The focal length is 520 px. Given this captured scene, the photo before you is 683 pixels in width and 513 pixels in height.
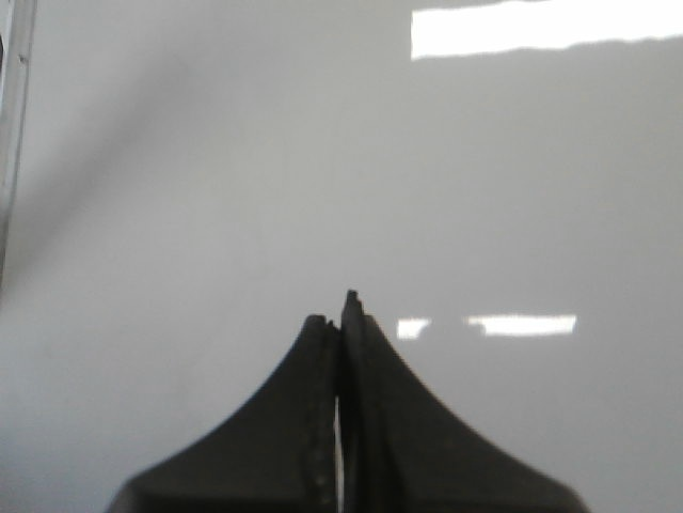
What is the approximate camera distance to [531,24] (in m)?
0.44

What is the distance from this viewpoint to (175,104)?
43.8 cm

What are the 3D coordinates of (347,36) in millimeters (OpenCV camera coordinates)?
(4, -166, 445)

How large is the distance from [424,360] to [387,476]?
32.0 cm

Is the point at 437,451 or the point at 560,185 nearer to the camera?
the point at 437,451

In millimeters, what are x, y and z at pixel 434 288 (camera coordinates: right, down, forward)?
(69, 41, 390)

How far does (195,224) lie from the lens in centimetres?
41.1

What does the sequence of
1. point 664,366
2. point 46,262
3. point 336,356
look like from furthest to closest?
point 46,262 > point 664,366 > point 336,356

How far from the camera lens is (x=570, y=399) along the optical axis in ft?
1.20

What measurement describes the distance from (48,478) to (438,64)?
1.395 ft

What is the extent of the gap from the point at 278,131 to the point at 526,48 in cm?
21.6

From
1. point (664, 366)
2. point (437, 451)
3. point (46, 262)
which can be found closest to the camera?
point (437, 451)

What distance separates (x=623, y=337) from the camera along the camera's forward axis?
14.71 inches

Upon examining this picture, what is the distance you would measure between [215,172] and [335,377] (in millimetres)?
337

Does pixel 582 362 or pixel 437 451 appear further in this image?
pixel 582 362

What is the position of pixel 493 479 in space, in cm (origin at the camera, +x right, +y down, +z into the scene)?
(1.8, 2.9, 6.1)

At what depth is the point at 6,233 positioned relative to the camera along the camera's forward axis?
413mm

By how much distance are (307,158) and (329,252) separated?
8.0 centimetres

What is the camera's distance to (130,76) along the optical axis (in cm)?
44.5

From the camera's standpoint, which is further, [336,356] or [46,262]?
[46,262]

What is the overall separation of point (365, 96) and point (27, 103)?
0.927ft

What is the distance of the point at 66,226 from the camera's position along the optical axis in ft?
1.36

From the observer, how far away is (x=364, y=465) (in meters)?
0.08
